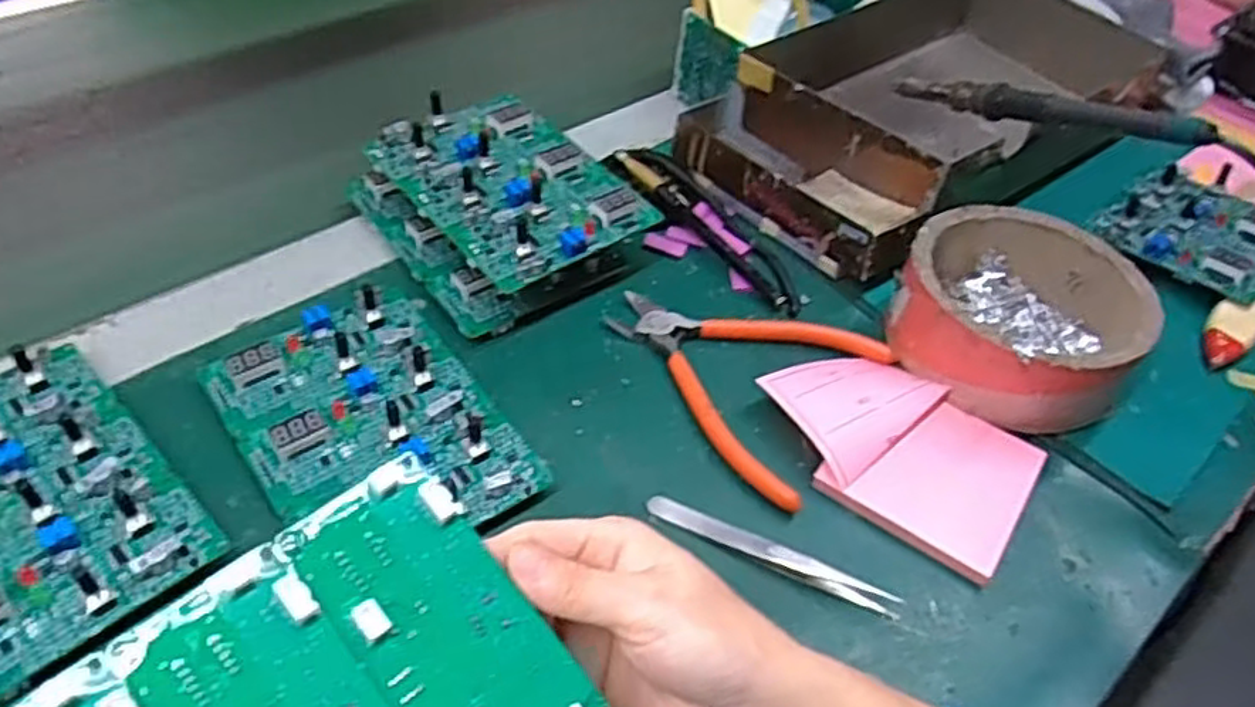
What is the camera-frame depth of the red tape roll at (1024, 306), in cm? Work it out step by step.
Opposite edges: (916, 232), (1152, 350)
Real size across the line of sight ≈ 14.0 cm
Size in the image = √((1152 − 916)² + (350 − 232)²) = 264 px
Focal length ≈ 890 px
Distance from the camera = focal length × real size ÷ size in the image = 890 × 14.0 ÷ 264 = 47.2 cm
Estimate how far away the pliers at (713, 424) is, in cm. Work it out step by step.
Opposite edges: (604, 319), (895, 361)
Real size across the line of sight ≈ 15.4 cm
Size in the image = √((895 − 604)² + (361 − 319)²) = 294 px
Distance from the camera = focal length × real size ÷ size in the image = 890 × 15.4 ÷ 294 = 46.6 cm
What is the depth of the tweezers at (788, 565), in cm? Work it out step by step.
Opposite edges: (644, 505), (895, 613)
Real size across the line of sight ≈ 11.9 cm
Size in the image = √((895 − 644)² + (613 − 505)²) = 273 px
Distance from the camera = focal length × real size ÷ size in the image = 890 × 11.9 ÷ 273 = 38.8 cm
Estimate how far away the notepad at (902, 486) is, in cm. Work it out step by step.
Opposite edges: (756, 378), (1014, 530)
Real size across the line of sight ≈ 14.4 cm
Size in the image = √((1014 − 756)² + (530 − 378)²) = 299 px
Distance from the camera = focal length × real size ÷ size in the image = 890 × 14.4 ÷ 299 = 42.9 cm
